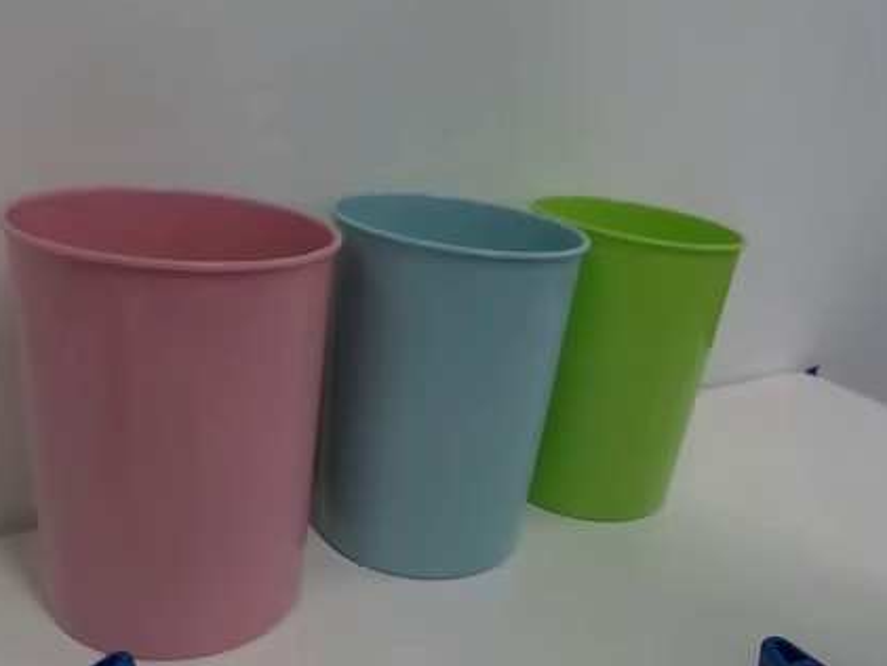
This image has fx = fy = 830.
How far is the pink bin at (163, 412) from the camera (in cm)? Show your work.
Physical span ≈ 14.7 cm
Edges: (27, 412), (314, 440)
Apparent span = √((314 - 27)² + (440 - 412)²) = 288 px
Distance = focal length × physical span / apparent span = 830 × 14.7 / 288 = 42.4 cm
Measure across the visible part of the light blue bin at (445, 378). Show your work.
Physical span ≈ 26.9 cm
Edges: (421, 579), (463, 200)
Apparent span = √((463 - 421)² + (579 - 200)²) = 381 px
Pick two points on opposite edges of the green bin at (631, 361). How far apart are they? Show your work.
Physical span ≈ 26.4 cm
Edges: (634, 520), (638, 206)
Apparent span = √((638 - 634)² + (520 - 206)²) = 314 px
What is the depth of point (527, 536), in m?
0.634
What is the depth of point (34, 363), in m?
0.394
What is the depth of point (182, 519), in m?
0.420
